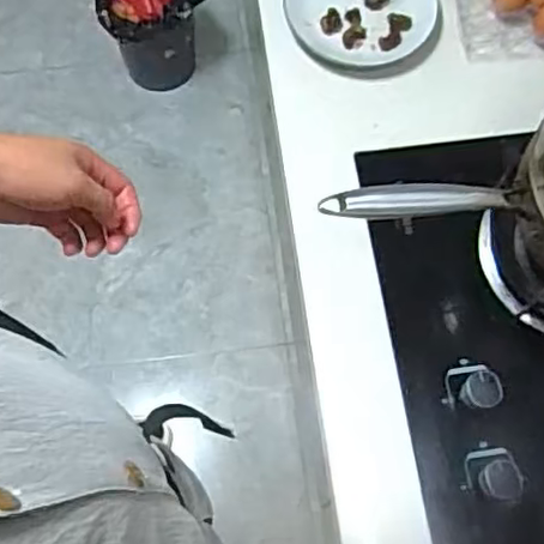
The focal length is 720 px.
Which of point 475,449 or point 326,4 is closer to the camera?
point 475,449

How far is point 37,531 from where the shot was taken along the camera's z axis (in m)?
0.283

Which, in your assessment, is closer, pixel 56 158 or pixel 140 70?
pixel 56 158

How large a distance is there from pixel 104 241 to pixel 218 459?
1193mm

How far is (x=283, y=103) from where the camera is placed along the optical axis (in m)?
1.008

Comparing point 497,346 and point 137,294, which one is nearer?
point 497,346

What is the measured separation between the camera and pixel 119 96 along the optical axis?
211.0 centimetres

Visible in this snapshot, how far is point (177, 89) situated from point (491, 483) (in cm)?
168.4

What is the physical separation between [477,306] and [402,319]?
9.2cm

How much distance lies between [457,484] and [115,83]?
1.680 m

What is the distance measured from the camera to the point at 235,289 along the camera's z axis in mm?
1866

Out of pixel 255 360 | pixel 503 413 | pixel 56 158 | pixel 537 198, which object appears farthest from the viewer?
pixel 255 360

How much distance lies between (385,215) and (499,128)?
374mm

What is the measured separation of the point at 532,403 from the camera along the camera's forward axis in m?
0.820

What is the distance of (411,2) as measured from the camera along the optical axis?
3.408 feet

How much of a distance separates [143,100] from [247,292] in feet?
2.238

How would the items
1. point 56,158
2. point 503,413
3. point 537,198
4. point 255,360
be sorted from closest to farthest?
point 56,158 → point 537,198 → point 503,413 → point 255,360

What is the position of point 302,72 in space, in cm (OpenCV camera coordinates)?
(4.2, -27.3, 101.8)

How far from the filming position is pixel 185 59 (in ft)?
6.594

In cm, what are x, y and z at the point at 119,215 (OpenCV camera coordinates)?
(-13.3, -4.8, 63.0)

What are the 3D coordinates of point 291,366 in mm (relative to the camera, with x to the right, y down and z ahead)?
(49, 235, 1773)

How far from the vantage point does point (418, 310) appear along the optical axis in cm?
89.3

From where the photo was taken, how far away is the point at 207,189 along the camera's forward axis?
78.76 inches
